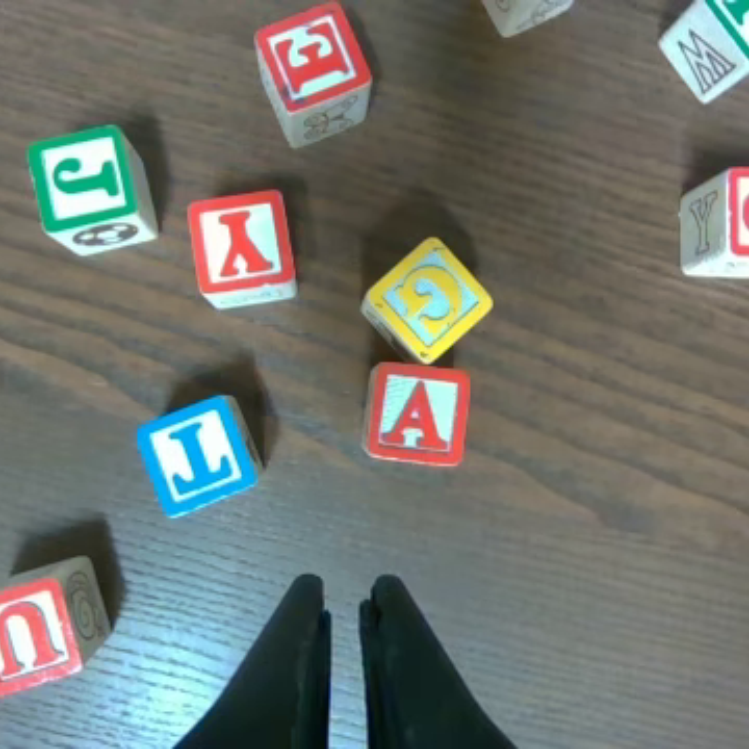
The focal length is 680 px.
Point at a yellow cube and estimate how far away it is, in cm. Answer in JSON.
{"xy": [427, 302], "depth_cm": 21.3}
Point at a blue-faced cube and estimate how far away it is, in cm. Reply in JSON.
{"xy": [196, 446], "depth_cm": 20.9}
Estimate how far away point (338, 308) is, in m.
0.243
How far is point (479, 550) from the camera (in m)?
0.241
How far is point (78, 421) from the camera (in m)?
0.238
